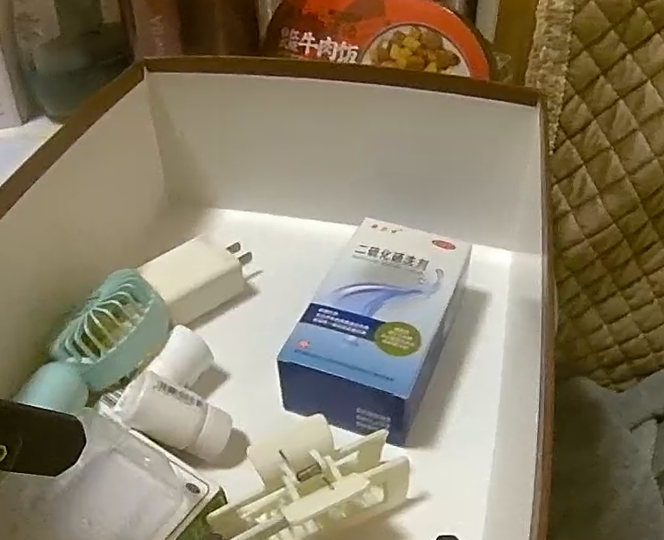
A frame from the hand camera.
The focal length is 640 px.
From where the camera stands, is the surface at column 394, row 336 or the surface at column 494, row 209 closer? The surface at column 394, row 336
Determine whether the surface at column 122, row 163 is positioned at a distance of less than 60 centimetres from the camera. True or false? True
How far does the camera sit from the surface at column 227, row 315? I need it in centimeters. 37.8 centimetres
what depth is the surface at column 644, row 422 at
I need it in centimeters. 53.8 centimetres
Can you estimate how far the surface at column 482, row 226 is from the surface at column 644, row 422? I need it in centimeters. 27.8 centimetres
How far is the surface at column 482, row 226 from where the picture was taken? I need it in centimeters. 41.2 centimetres
Tell me how far into the scene the surface at column 404, row 286 sits, measured from the camera. I need it in centimeters. 33.4 centimetres
